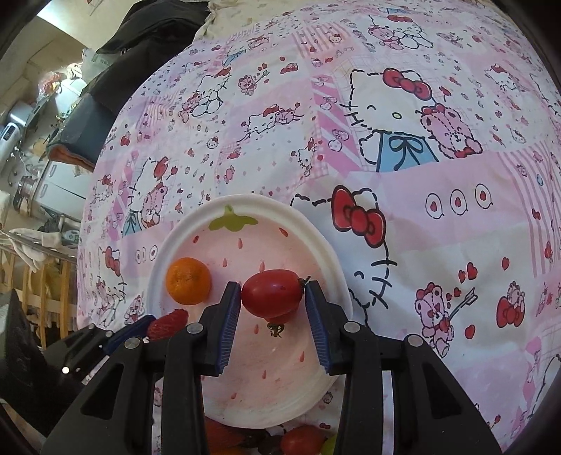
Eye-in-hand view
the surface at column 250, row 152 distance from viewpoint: 8.0 inches
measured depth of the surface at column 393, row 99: 5.8 inches
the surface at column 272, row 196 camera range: 6.9 inches
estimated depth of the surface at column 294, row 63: 9.0 inches
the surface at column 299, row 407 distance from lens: 4.3 inches
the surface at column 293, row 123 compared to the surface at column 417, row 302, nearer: the surface at column 417, row 302
